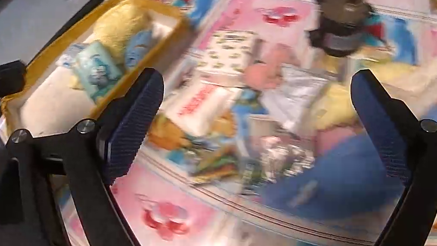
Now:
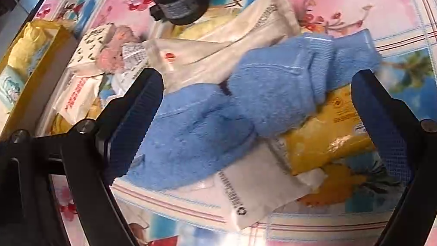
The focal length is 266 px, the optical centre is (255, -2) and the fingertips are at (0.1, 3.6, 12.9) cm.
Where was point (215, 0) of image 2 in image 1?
[367, 40]
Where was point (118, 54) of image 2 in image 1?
[275, 73]
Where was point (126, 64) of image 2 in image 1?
[284, 86]
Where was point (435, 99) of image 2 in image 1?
out of view
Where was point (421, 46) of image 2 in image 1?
out of view
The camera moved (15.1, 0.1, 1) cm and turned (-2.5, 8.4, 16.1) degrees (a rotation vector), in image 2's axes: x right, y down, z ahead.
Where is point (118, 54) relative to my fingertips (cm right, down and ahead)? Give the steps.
Match in image 1: (275, 73)
Lens distortion: too large to triangulate
Estimated depth ≈ 25.7 cm
Right of the camera ≈ -14.9 cm
Down from the camera ≈ 6.1 cm
From the fingertips = (right, down, depth) - fingertips = (-14.9, 6.1, 25.7) - (0.1, 3.6, 12.9) = (-15.0, 2.5, 12.8) cm
Between the fingers? no
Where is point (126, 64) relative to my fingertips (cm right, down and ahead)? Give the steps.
Match in image 1: (284, 86)
Lens distortion: too large to triangulate
Estimated depth ≈ 24.1 cm
Right of the camera ≈ -13.1 cm
Down from the camera ≈ 6.7 cm
From the fingertips = (right, down, depth) - fingertips = (-13.1, 6.7, 24.1) - (0.1, 3.6, 12.9) = (-13.2, 3.1, 11.2) cm
Between the fingers? no
